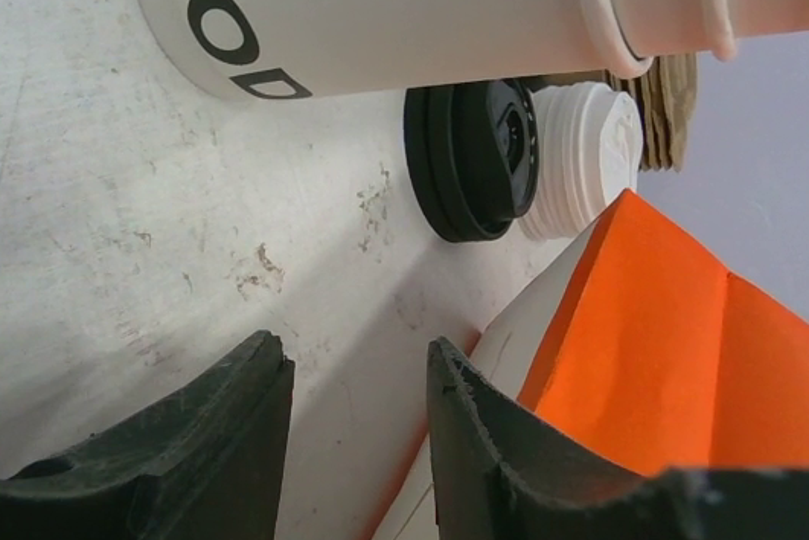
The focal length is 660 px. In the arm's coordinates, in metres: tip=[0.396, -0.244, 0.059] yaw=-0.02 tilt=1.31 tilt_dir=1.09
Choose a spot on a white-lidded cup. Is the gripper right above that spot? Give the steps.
White-lidded cup: at (587, 115)
Where the gripper would land: (198, 349)
Error right in the image ≈ 0.223 m
Error up in the image ≈ 0.135 m
Image right, in the arm's axes = (cos(yaw), sin(yaw)) = (cos(-0.02), sin(-0.02)) = (1.000, -0.020)
Image up, in the arm's axes = (-sin(yaw), cos(yaw)) = (0.020, 1.000)
Move = error right * image right + error up * image up = 0.223 * (1.000, -0.020) + 0.135 * (0.020, 1.000) = (0.226, 0.131) m
New position = tip + move = (0.396, -0.244) + (0.226, 0.131) = (0.622, -0.113) m
Distance to move = sqrt(0.226^2 + 0.131^2) = 0.261 m
Lined up (within 0.02 m)? 0.261 >= 0.02, so no
